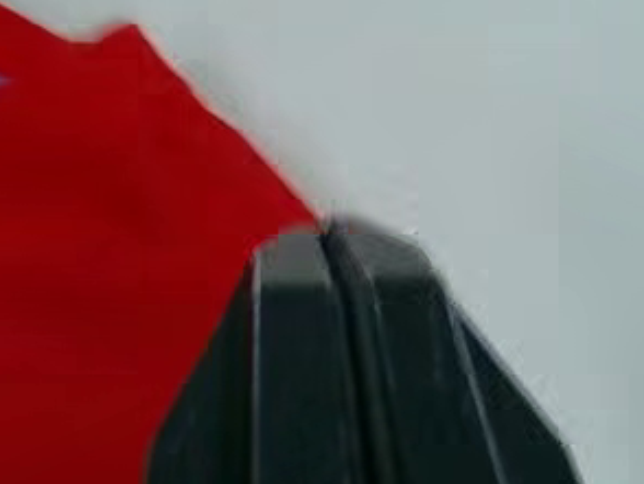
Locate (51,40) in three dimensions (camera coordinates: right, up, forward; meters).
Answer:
(-0.069, 0.051, 0.211)

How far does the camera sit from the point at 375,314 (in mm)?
69

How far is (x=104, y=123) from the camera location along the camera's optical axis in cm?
19.2

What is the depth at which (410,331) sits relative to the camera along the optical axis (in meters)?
0.068

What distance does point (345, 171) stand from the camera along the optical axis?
0.196 meters

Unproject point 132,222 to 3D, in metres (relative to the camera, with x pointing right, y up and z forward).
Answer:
(-0.041, 0.004, 0.184)

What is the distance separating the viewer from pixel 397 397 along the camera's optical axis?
64 mm

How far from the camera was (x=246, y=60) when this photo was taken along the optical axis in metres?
0.222

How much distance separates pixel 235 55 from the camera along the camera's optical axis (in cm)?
22.4

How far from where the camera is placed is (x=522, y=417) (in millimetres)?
67

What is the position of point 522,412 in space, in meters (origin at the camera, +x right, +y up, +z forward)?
(0.015, -0.013, 0.068)

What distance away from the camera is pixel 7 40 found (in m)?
0.212
